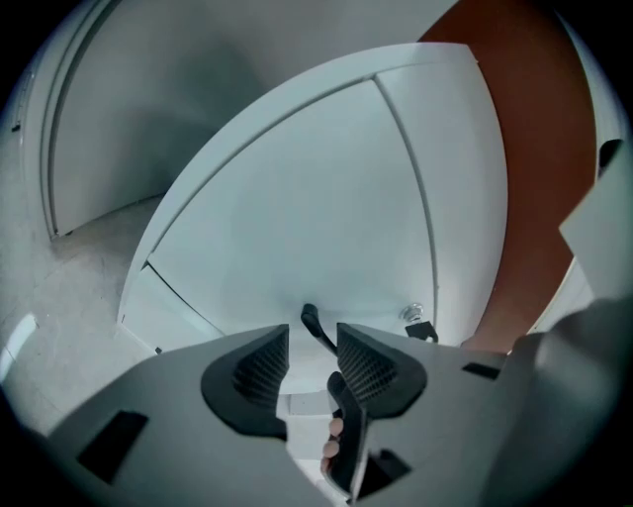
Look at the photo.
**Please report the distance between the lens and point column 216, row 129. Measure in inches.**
15.1 in

